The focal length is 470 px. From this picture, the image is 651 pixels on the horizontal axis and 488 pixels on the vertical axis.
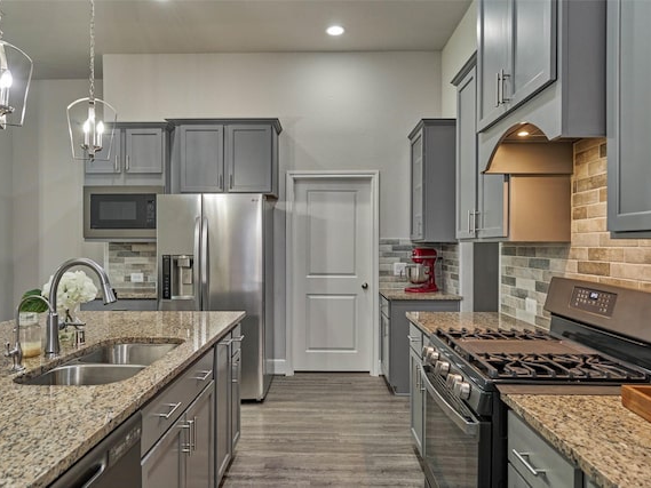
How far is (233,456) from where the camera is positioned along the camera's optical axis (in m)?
2.93

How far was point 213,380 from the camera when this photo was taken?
229cm

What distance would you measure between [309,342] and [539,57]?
3.85 m

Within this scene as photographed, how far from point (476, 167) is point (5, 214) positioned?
5.14 m

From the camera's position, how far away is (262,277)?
3975 millimetres

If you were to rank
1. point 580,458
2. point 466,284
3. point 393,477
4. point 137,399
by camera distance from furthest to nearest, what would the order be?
point 466,284 > point 393,477 > point 137,399 > point 580,458

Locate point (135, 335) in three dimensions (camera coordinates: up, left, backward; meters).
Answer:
(-0.44, 0.90, -2.20)

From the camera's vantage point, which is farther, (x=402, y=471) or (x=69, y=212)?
(x=69, y=212)

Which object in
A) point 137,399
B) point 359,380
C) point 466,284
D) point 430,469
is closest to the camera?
point 137,399

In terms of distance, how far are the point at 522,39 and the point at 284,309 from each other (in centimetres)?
362

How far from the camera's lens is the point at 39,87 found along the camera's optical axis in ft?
17.6

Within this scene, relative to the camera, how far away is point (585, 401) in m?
1.33

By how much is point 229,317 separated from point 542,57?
210cm

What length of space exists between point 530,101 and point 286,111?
3.50 meters

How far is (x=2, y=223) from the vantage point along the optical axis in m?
5.16

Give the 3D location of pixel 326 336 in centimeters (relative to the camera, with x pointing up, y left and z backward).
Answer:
(-98, -1, -494)

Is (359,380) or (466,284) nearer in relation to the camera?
(466,284)

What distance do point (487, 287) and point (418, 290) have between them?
0.68 m

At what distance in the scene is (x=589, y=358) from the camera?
1.73 metres

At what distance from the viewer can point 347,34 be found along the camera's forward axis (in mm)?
4456

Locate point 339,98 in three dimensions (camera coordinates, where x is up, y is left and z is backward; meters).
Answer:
(1.52, -0.14, -4.88)

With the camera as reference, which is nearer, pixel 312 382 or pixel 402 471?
pixel 402 471

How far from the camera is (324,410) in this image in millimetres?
3786
